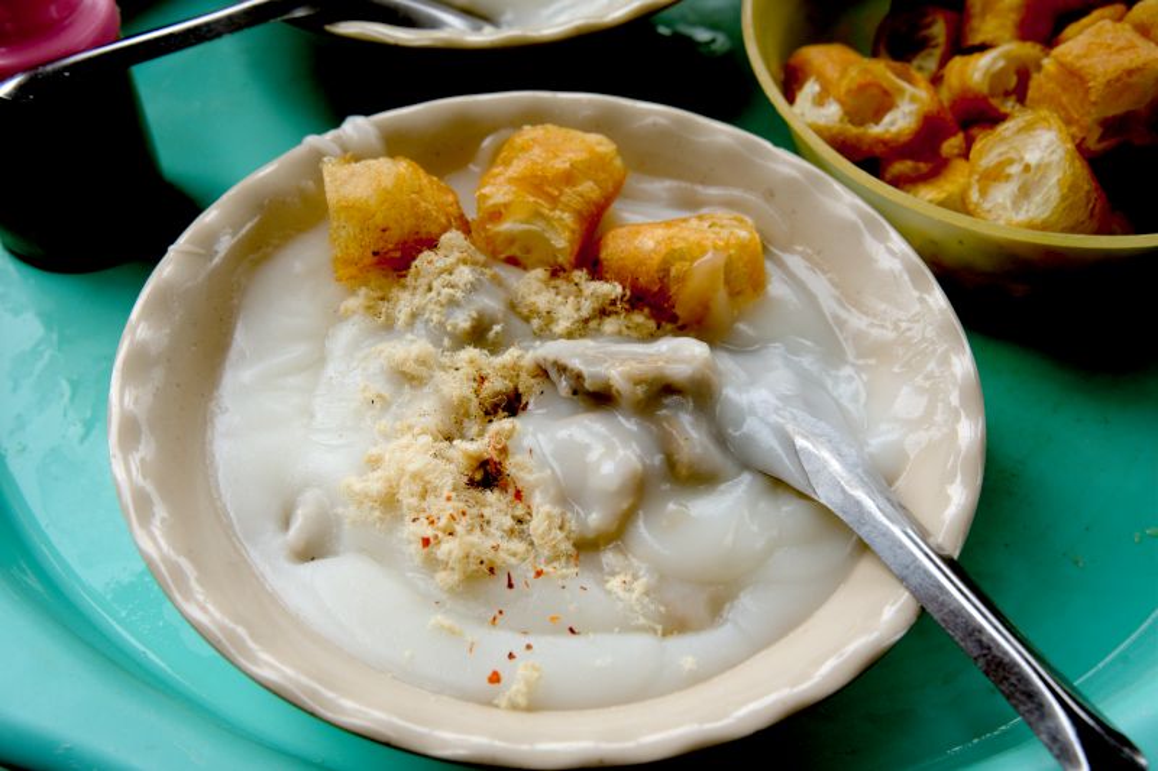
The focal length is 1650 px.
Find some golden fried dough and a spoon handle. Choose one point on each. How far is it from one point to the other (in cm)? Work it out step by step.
Golden fried dough: pixel (688, 266), depth: about 31.1 cm
Spoon handle: pixel (967, 616), depth: about 25.9 cm
Offset in the image plane: about 7.1 cm
Depth offset = 31.1 - 25.9 = 5.2 cm
Straight-line distance = sqrt(offset in the image plane^2 + depth offset^2) = sqrt(7.1^2 + 5.2^2) = 8.8 cm
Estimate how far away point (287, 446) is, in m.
0.297
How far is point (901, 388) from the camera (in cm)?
30.9
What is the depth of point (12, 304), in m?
0.363
